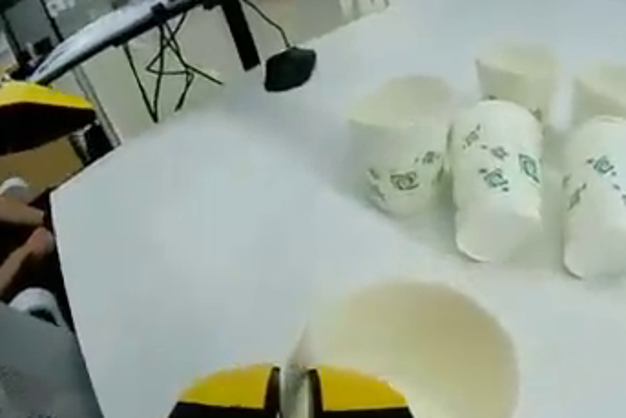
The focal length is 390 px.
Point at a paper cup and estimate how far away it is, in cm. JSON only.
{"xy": [400, 123], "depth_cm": 21.9}
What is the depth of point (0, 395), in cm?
15.6
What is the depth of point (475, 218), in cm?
19.9
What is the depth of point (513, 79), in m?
0.23
